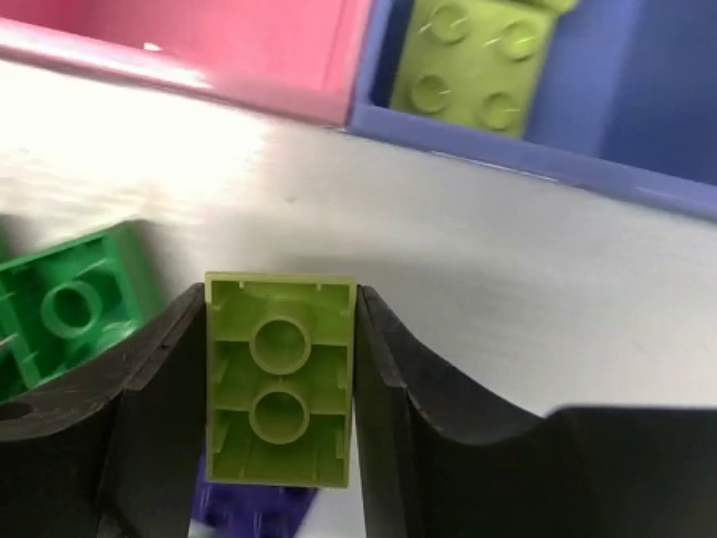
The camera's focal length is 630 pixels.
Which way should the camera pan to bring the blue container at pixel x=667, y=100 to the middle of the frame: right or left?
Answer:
Right.
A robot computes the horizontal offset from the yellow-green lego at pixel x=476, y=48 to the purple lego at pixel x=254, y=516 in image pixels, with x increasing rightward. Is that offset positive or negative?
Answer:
Negative.
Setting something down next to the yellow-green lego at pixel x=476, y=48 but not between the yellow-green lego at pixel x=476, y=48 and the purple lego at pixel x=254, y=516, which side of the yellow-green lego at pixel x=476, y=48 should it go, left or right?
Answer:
Right.
